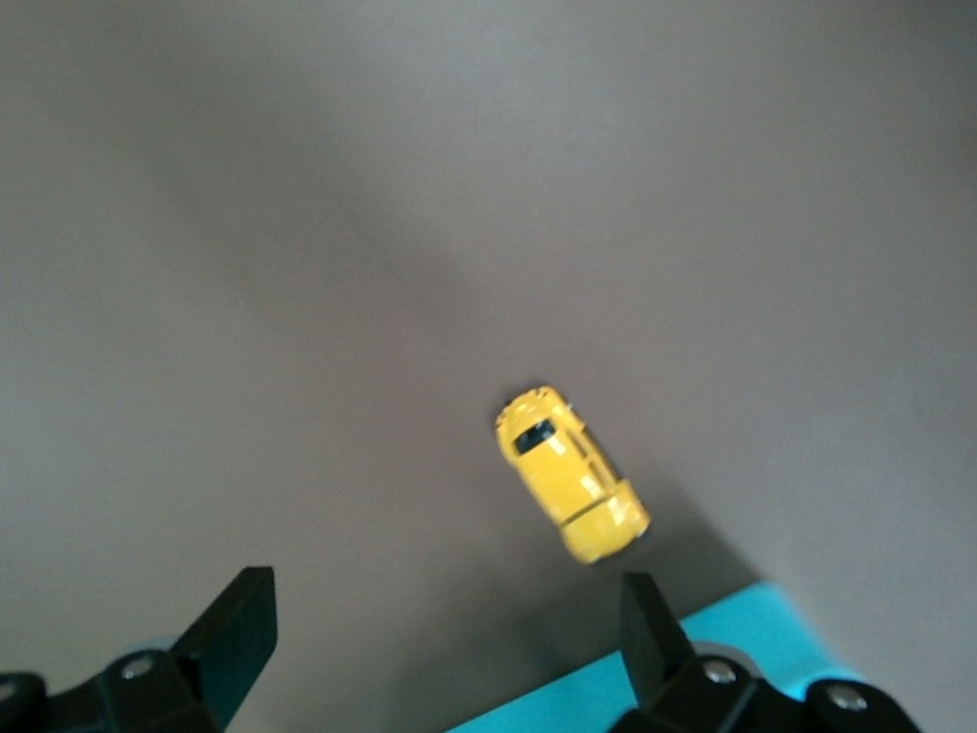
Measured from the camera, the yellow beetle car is 13 inches away.
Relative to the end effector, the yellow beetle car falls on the right.
